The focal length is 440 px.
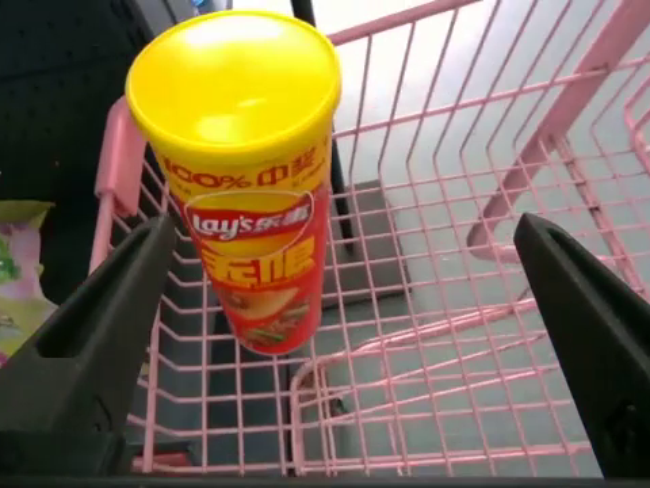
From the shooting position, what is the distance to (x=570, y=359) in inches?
3.86

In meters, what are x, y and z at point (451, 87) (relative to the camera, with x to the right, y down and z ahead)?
(0.366, -0.456, 1.316)

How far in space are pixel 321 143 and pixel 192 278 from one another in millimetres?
346

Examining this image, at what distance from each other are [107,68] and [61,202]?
223 mm

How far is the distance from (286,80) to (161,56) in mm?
43

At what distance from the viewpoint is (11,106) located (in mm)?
397

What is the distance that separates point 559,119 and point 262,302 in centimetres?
34.9

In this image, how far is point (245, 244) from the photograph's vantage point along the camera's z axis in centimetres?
18.0

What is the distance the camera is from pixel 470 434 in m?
0.78

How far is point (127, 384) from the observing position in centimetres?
9.0

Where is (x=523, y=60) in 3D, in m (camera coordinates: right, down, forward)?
(0.589, -0.548, 1.354)

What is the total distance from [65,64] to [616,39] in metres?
0.44

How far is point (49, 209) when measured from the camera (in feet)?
1.69

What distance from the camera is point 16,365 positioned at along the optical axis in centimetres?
7.2

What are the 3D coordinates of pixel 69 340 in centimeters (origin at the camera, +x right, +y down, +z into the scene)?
(-4.8, 1.8, 8.1)

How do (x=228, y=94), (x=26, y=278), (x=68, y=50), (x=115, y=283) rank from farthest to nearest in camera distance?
1. (x=68, y=50)
2. (x=26, y=278)
3. (x=228, y=94)
4. (x=115, y=283)

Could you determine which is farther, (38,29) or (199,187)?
(38,29)

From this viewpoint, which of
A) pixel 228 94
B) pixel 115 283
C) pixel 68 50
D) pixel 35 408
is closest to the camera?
pixel 35 408

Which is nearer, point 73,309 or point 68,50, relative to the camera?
point 73,309

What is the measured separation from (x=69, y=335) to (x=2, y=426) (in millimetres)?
21

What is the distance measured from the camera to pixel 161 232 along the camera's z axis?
0.11m

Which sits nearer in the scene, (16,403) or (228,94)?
(16,403)

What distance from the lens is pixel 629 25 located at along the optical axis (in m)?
0.34
